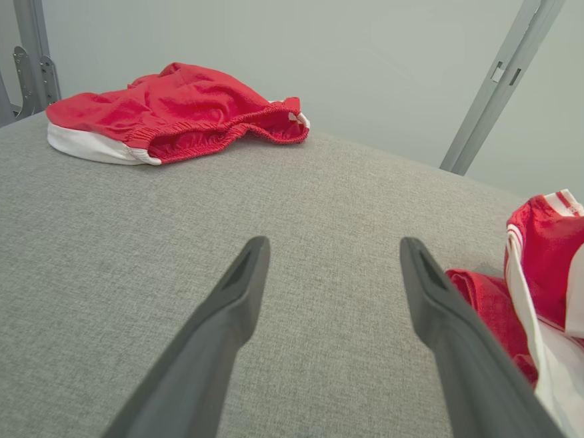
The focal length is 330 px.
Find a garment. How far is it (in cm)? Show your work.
Position in the image: (189, 132)
Edges: (47, 132), (263, 98)
Size in pixels = √((263 - 47)² + (132 - 98)²) = 219 px
Real size ≈ 20.3 cm
Distance = focal length · real size / size in pixels = 330 · 20.3 / 219 = 30.6 cm
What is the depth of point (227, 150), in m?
0.324
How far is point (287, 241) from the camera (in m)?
0.245
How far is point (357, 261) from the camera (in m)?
0.248
